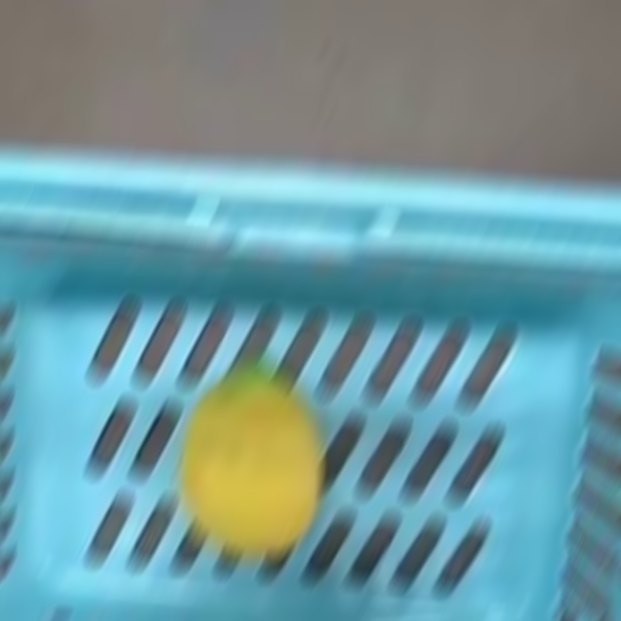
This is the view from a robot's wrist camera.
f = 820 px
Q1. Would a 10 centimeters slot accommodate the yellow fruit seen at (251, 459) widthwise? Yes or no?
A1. yes

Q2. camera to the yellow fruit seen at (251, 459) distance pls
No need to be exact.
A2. 34 centimeters

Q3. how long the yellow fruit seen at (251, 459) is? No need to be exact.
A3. 9 centimeters

